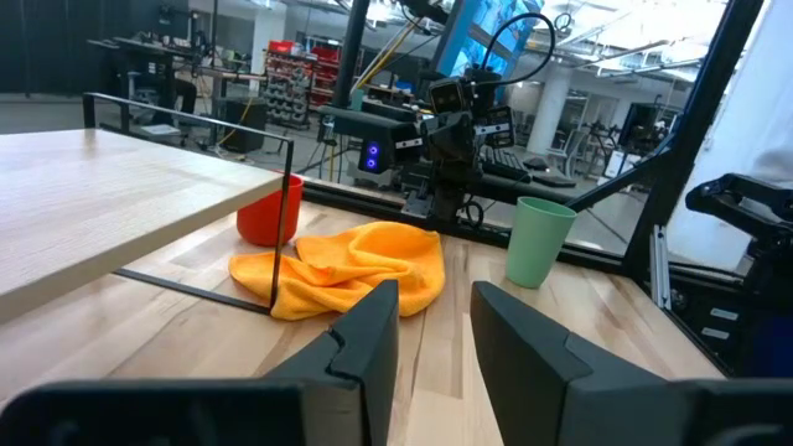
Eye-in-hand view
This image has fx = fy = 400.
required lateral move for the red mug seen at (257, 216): left
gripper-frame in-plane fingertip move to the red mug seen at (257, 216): 184 millimeters left / 97 millimeters down
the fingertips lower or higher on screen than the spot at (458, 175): lower
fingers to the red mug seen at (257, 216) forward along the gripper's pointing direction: 362 millimeters
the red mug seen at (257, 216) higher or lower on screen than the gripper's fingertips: higher
